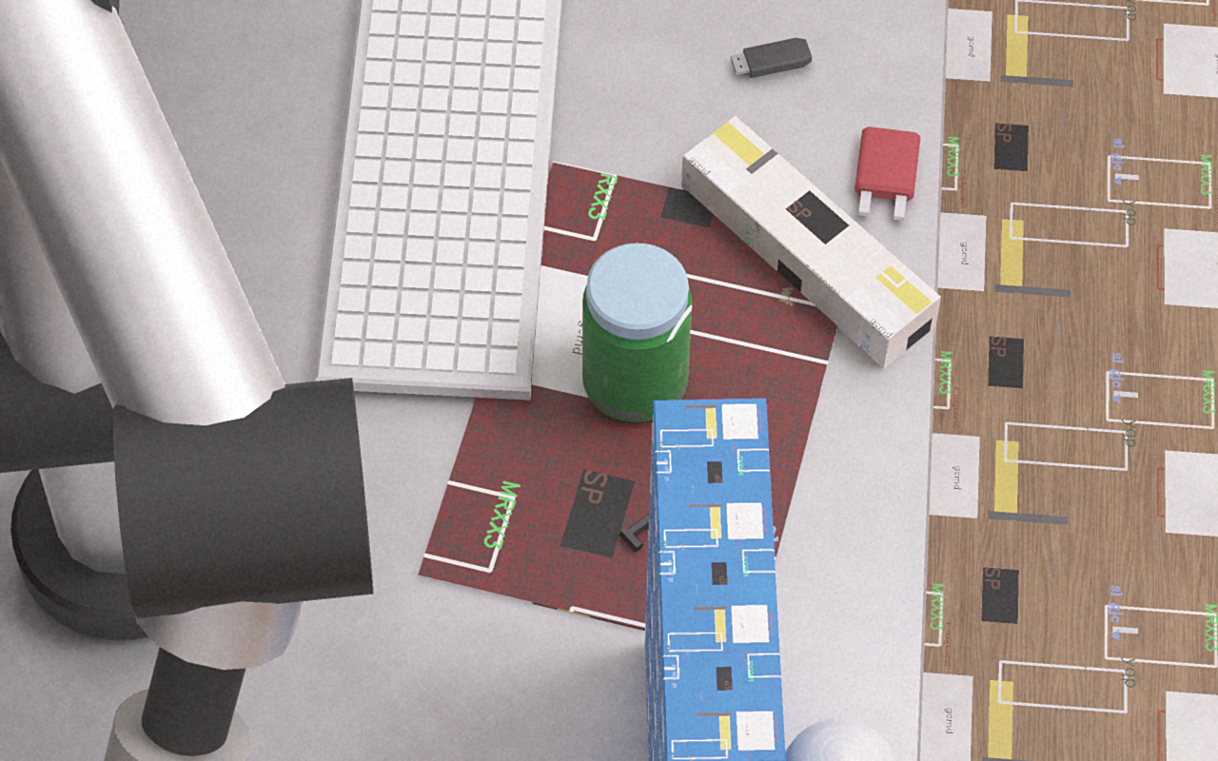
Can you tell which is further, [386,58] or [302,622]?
[386,58]

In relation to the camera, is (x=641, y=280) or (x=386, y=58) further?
(x=386, y=58)

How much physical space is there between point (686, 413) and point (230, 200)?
505mm

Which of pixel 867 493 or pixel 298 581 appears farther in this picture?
pixel 867 493

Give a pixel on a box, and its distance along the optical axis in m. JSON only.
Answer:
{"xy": [811, 242], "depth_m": 2.011}

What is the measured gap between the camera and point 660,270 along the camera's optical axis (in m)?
1.91

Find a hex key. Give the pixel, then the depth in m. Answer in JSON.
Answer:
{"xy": [634, 533], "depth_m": 1.939}

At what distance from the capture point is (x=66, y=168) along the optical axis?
1470 millimetres

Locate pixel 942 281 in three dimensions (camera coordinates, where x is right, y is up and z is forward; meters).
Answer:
(0.304, 0.091, 3.006)

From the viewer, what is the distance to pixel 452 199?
6.710 ft

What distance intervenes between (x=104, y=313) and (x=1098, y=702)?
1499mm

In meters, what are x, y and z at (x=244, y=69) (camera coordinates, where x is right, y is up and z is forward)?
(-0.235, 0.200, 2.118)

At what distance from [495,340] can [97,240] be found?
1.806 ft

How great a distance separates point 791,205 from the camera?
6.642ft

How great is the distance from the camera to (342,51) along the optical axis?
6.976 ft

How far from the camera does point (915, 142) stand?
6.816 ft

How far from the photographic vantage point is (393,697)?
189.4 centimetres

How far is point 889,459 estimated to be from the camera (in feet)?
6.48

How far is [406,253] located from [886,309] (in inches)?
11.66
